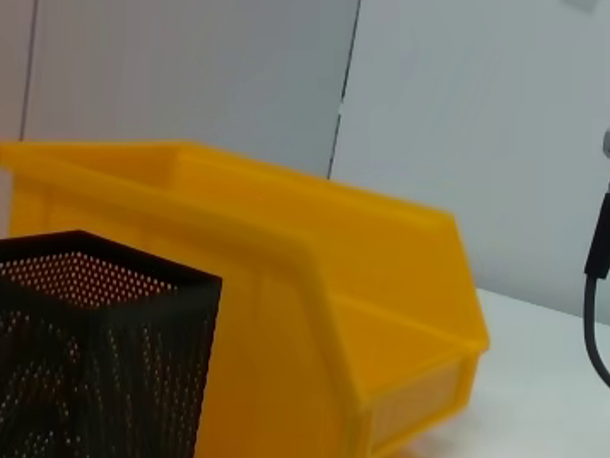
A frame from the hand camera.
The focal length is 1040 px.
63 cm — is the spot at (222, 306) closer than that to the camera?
yes
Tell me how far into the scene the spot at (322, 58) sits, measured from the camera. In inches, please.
Roughly 36.3 in from the viewpoint.
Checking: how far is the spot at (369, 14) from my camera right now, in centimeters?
About 95.6 cm.
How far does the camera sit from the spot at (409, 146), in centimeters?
Approximately 95.5 cm.
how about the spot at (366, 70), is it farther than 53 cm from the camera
yes
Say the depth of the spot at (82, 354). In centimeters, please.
Close to 33.1 cm.
